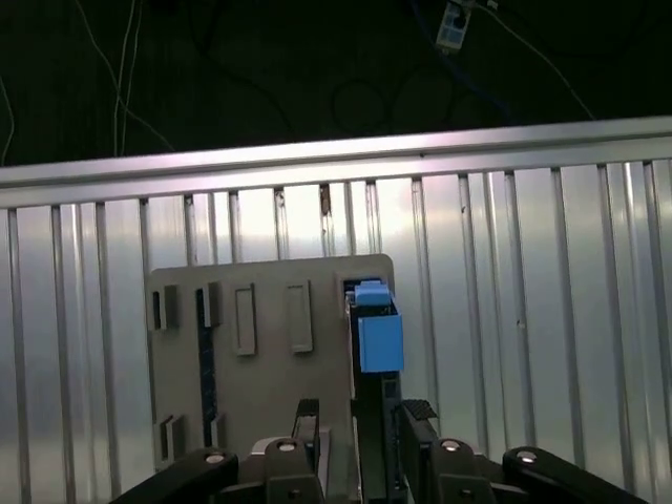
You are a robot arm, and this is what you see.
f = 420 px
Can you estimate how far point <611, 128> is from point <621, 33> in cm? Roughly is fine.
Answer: approximately 115 centimeters
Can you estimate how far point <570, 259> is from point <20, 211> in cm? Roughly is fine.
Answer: approximately 48 centimeters
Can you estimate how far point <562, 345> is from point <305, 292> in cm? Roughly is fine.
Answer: approximately 22 centimeters
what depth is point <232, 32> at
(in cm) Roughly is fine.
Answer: approximately 122 centimeters
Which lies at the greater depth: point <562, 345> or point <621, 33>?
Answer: point <621, 33>
